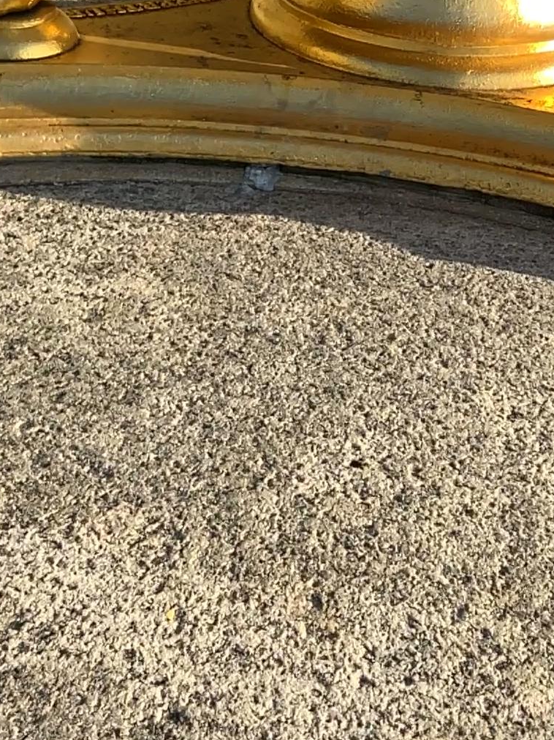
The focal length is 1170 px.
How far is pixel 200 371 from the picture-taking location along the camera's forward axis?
2.23 feet

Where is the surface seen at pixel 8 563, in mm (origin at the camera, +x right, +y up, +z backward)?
(-125, -90, -555)

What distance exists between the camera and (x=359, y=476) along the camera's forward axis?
0.61 metres

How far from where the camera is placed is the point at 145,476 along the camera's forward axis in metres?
0.61

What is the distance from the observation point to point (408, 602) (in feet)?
1.78

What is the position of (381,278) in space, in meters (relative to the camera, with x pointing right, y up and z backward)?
(0.07, 0.06, -0.77)

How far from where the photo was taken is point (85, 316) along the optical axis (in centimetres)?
73

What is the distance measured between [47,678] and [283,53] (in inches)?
22.3

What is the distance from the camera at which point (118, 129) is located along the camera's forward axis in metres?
0.88

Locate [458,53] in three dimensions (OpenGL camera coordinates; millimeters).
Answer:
(139, 242, -883)

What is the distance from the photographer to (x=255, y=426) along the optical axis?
2.10 feet

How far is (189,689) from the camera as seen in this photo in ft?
1.63

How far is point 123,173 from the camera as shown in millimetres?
875
